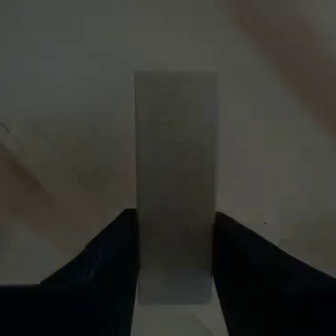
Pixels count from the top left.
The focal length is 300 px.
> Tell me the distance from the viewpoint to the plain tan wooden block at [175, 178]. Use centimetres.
9.0 cm.
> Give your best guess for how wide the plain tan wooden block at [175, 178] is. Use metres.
0.024 m.
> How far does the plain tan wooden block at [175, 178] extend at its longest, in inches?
2.8 in.
